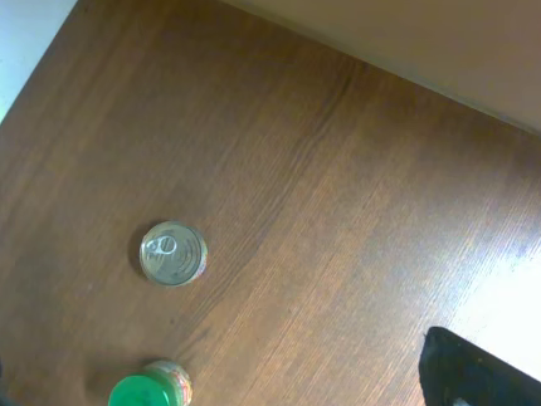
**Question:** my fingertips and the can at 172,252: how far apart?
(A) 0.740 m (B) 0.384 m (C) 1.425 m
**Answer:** (B)

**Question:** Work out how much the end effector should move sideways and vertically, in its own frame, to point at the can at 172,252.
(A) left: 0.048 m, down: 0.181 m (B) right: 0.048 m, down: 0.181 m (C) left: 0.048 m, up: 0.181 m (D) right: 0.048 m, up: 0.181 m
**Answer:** (A)

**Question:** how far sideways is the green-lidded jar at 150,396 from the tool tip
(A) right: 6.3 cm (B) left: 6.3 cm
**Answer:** (B)

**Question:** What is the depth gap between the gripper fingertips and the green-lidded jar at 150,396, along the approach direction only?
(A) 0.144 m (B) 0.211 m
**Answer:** (B)

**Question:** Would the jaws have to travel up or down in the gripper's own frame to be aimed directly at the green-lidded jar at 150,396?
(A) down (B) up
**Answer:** (A)

